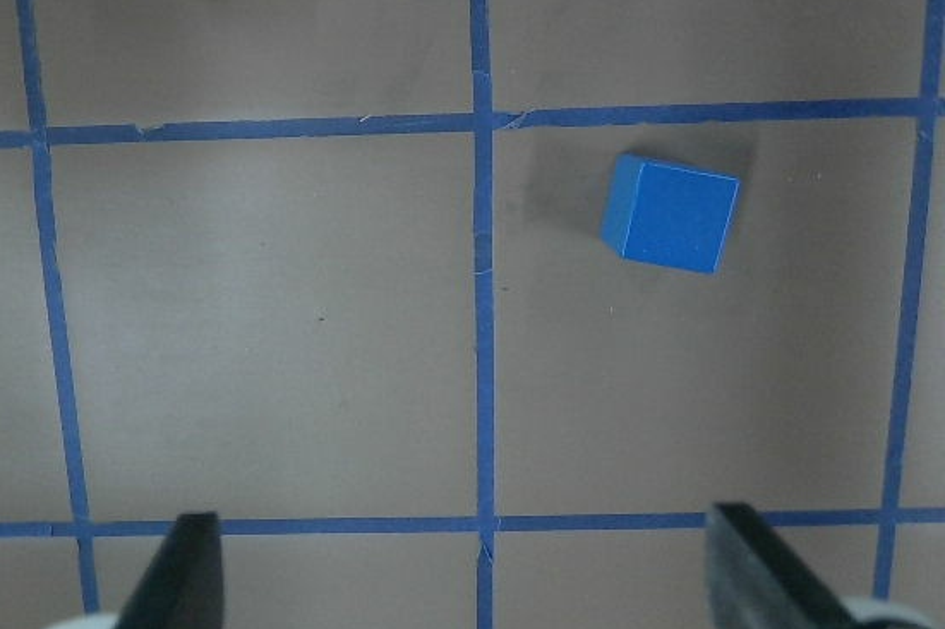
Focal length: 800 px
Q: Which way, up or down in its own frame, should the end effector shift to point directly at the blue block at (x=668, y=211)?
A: It's up.
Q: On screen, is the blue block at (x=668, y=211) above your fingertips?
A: Yes.
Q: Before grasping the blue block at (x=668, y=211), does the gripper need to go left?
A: No.
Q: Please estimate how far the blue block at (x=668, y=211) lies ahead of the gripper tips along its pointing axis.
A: Around 23.6 cm to go.
